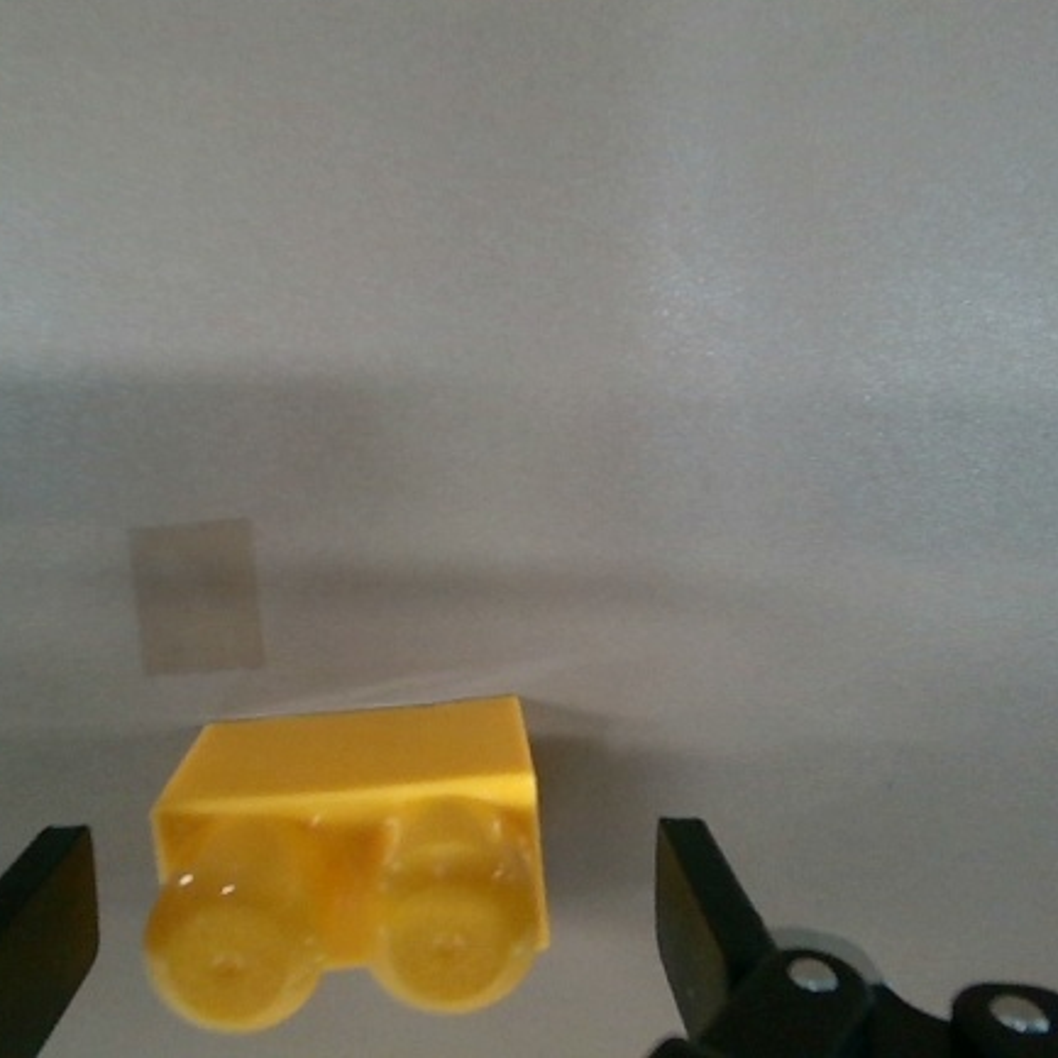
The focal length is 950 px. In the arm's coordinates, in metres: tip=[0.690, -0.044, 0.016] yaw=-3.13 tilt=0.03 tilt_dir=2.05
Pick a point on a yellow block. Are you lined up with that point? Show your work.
Yellow block: at (353, 866)
Spot straight below the gripper: (380, 840)
Error right in the image ≈ -0.004 m
Error up in the image ≈ -0.001 m
Image right, in the arm's axes = (cos(yaw), sin(yaw)) = (cos(-3.13), sin(-3.13)) = (-1.000, -0.012)
Image up, in the arm's axes = (-sin(yaw), cos(yaw)) = (0.012, -1.000)
Move = error right × image right + error up × image up = -0.004 × (-1.000, -0.012) + (-0.001) × (0.012, -1.000) = (0.004, 0.001) m
New position = tip + move = (0.690, -0.044) + (0.004, 0.001) = (0.694, -0.043) m
Distance to move = √(0.004² + 0.001²) = 0.004 m
Lined up (within 0.02 m)? 0.004 < 0.02, so yes
